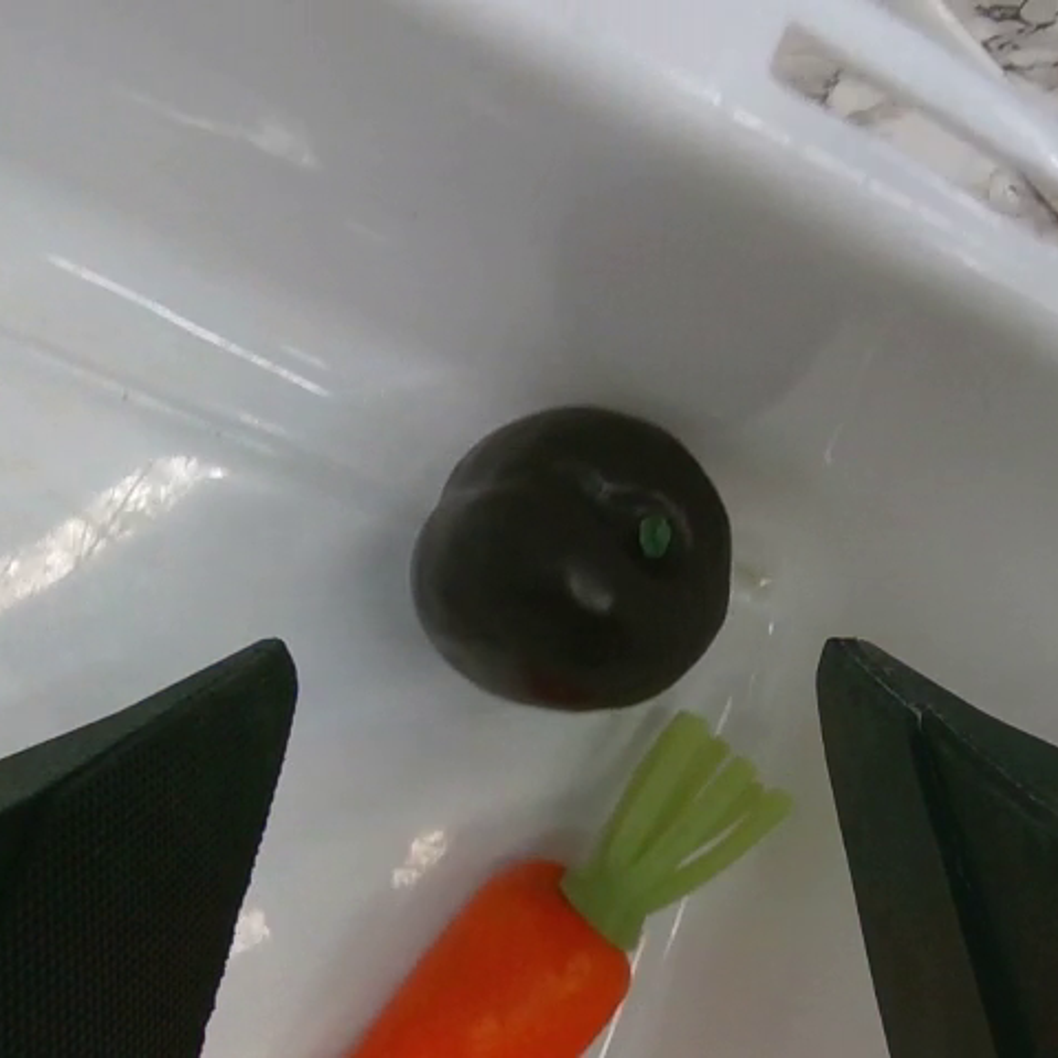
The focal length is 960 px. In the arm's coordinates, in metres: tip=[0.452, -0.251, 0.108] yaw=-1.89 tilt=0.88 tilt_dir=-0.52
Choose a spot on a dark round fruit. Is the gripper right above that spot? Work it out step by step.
Dark round fruit: pixel (569, 560)
Going straight down, the gripper lands at: (521, 636)
Error right in the image: about 0.008 m
Error up in the image: about 0.014 m
Image right, in the arm's axes = (cos(yaw), sin(yaw)) = (cos(-1.89), sin(-1.89)) = (-0.314, -0.949)
Image up, in the arm's axes = (-sin(yaw), cos(yaw)) = (0.949, -0.314)
Move = error right * image right + error up * image up = 0.008 * (-0.314, -0.949) + 0.014 * (0.949, -0.314) = (0.011, -0.012) m
Target = tip + move = (0.452, -0.251) + (0.011, -0.012) = (0.463, -0.263) m
Length of the move = sqrt(0.011^2 + (-0.012)^2) = 0.016 m
Lined up (within 0.02 m)? 0.016 < 0.02, so yes
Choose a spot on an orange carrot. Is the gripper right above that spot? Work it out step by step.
Orange carrot: pixel (512, 992)
Going straight down, the gripper lands at: (521, 636)
Error right in the image: about 0.000 m
Error up in the image: about -0.078 m
Image right, in the arm's axes = (cos(yaw), sin(yaw)) = (cos(-1.89), sin(-1.89)) = (-0.314, -0.949)
Image up, in the arm's axes = (-sin(yaw), cos(yaw)) = (0.949, -0.314)
Move = error right * image right + error up * image up = 0.000 * (-0.314, -0.949) + (-0.078) * (0.949, -0.314) = (-0.074, 0.024) m
Target = tip + move = (0.452, -0.251) + (-0.074, 0.024) = (0.378, -0.227) m
Length of the move = sqrt((-0.074)^2 + 0.024^2) = 0.078 m
Lined up (within 0.02 m)? 0.078 >= 0.02, so no
